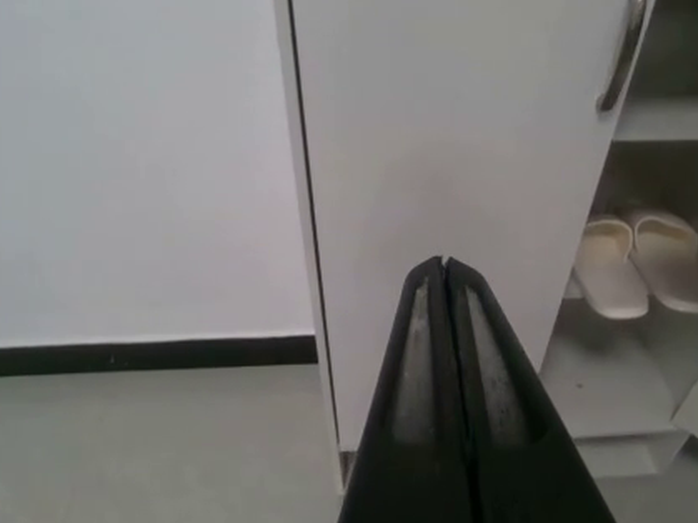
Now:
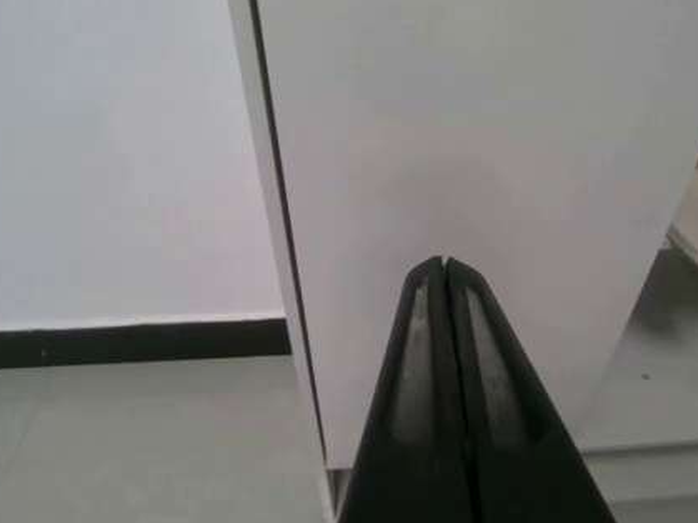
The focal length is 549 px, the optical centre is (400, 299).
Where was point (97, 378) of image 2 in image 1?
[157, 381]
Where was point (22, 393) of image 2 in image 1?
[99, 392]
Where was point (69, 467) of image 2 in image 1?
[141, 449]
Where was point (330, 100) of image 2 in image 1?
[361, 234]
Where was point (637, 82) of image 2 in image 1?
[536, 221]
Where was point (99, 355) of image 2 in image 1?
[159, 363]
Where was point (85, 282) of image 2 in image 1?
[154, 307]
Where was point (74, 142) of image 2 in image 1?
[158, 208]
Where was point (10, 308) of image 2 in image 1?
[94, 326]
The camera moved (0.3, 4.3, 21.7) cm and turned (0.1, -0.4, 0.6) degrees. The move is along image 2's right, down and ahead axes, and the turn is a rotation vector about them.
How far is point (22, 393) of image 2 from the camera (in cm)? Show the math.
In image 1: (99, 392)
Lens distortion: small
Without the rotation = (99, 392) rotated by (-0.1, 0.4, -0.6) degrees = (105, 396)
Parallax in x = 105 − 22 = 83 px
Pixels from centre = 105 − 400 = -295 px
Depth = (focal length × move right − pixels from centre × move ahead) / parallax = (549 × 0.3 − (-295) × 21.7) / 83 = (164.7 − (-6401.5)) / 83 = 6566.2 / 83 = 79.1 cm
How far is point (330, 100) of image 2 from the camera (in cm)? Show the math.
In image 1: (361, 234)
Lens distortion: small
Without the rotation = (361, 234) rotated by (-0.1, 0.4, -0.6) degrees = (364, 235)
Parallax in y = 235 − 100 = 135 px
Pixels from centre = 235 − 299 = -64 px
Depth = (focal length × move down − pixels from centre × move ahead) / parallax = (549 × 4.3 − (-64) × 21.7) / 135 = (2360.7 − (-1388.8)) / 135 = 3749.5 / 135 = 27.8 cm
